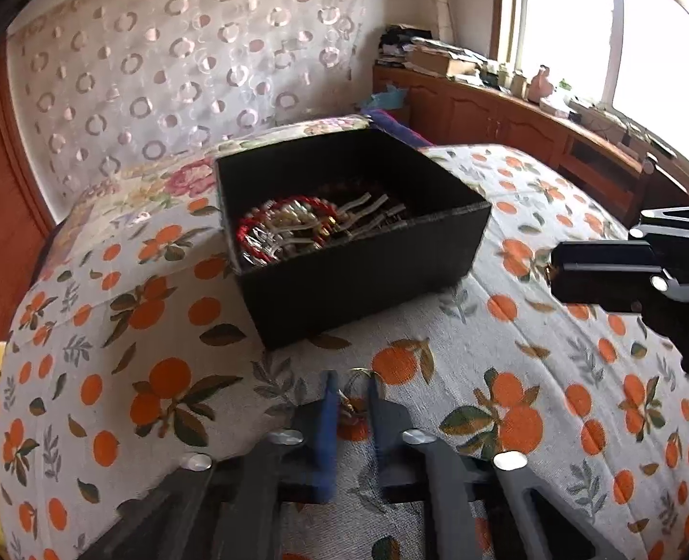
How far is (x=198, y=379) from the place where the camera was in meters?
0.132

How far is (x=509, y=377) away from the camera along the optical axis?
0.130 metres

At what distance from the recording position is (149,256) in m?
0.200

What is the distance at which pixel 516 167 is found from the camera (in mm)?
313

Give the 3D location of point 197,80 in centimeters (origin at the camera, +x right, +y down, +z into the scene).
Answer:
(-90.4, -125.5, 136.1)

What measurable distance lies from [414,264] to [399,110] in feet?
6.147

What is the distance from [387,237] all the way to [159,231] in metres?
0.208

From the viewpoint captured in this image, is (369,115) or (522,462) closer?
(522,462)

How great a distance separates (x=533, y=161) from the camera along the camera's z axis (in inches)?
13.47

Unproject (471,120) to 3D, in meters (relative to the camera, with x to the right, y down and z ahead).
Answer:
(0.656, -0.862, 1.303)

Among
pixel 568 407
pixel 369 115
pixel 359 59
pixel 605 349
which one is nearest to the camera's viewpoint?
pixel 568 407

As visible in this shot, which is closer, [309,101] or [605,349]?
[605,349]

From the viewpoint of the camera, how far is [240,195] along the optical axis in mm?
199

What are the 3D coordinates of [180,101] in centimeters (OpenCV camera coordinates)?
(-101.6, -113.7, 139.8)

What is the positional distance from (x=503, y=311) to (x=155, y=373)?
204mm

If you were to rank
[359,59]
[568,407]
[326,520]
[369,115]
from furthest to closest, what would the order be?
[359,59], [369,115], [568,407], [326,520]

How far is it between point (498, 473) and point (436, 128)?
184.8cm

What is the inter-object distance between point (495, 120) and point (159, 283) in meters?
1.536

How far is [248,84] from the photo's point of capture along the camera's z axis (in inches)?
60.70

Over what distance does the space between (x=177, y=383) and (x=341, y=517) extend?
103 mm

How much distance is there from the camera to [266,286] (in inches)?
4.37

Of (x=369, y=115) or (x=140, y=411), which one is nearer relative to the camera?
(x=140, y=411)

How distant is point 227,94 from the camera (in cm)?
152.3
